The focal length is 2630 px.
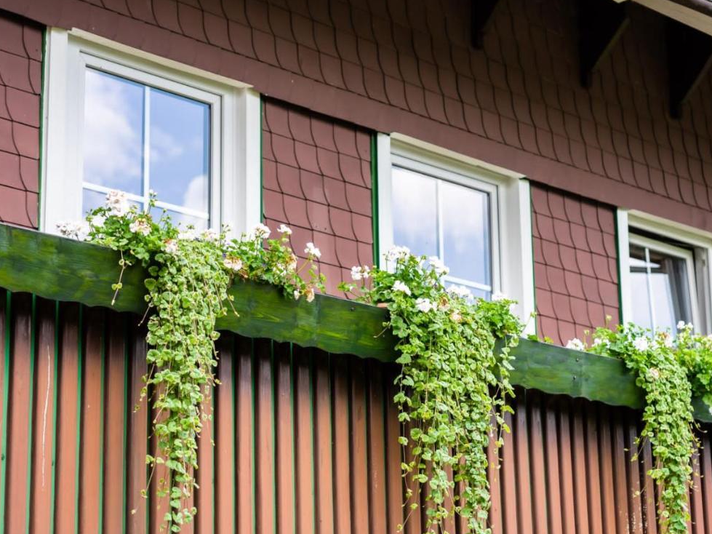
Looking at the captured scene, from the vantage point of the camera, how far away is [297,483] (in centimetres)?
1255

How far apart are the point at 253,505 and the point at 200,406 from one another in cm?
58

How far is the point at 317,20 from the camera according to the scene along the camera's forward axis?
16004 millimetres

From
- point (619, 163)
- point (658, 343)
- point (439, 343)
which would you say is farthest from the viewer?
point (619, 163)

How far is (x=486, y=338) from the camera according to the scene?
13.7m

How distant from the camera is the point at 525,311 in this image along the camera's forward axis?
56.9ft

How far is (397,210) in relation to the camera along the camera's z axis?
16.7m

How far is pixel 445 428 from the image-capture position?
12954 mm

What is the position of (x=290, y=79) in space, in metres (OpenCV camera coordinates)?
(-0.39, -1.11, 15.60)

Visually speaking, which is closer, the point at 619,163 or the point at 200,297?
the point at 200,297

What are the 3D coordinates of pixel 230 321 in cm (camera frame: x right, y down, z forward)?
(-58, 25, 1223)

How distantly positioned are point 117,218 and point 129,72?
2.99 metres

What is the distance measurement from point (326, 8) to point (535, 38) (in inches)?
104

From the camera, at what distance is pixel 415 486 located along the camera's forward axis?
13.5 meters

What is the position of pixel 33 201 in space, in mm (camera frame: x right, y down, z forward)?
(-1627, -328, 13273)

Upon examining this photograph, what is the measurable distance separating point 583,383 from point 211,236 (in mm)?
3386

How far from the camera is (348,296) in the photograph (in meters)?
15.4

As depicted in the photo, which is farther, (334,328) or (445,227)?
(445,227)

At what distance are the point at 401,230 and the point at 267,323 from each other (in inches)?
171

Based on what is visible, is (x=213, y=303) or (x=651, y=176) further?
(x=651, y=176)

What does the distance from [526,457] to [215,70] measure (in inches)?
112

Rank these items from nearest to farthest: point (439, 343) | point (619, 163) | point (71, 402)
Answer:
1. point (71, 402)
2. point (439, 343)
3. point (619, 163)

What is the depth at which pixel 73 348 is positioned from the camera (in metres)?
11.3
